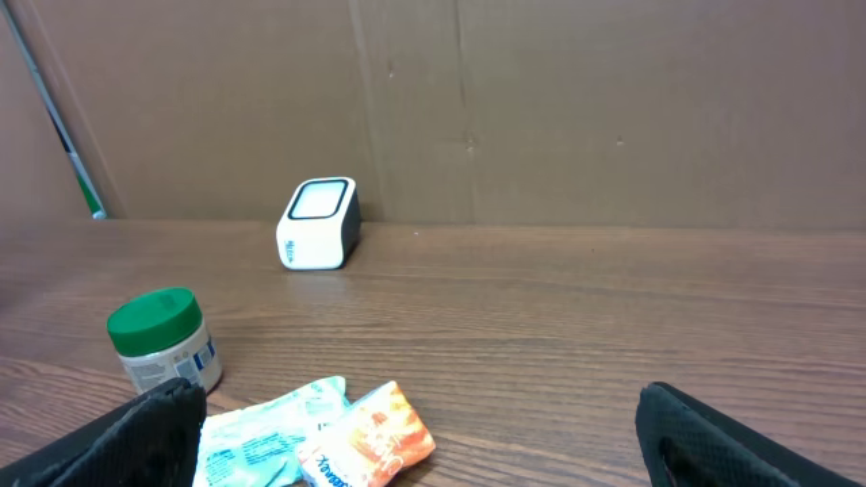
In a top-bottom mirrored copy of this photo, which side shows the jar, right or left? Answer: left
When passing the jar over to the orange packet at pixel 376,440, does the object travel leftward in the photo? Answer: no
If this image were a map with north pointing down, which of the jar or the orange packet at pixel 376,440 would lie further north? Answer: the orange packet
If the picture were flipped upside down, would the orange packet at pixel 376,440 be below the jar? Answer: no
